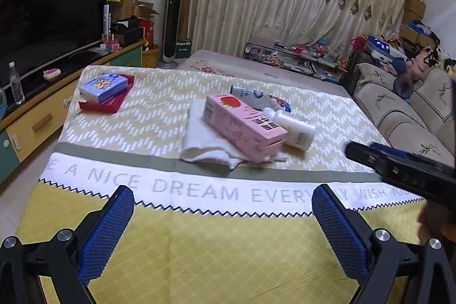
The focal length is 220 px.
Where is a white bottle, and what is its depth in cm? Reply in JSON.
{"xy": [289, 126], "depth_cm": 30.7}
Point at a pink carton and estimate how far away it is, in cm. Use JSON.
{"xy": [244, 124], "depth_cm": 28.3}
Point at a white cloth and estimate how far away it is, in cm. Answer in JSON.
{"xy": [200, 139], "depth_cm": 28.7}
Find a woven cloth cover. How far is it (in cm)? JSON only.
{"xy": [207, 255], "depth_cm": 17.9}
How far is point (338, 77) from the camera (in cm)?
237.5
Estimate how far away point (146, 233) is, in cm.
18.5
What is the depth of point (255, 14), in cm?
257.4
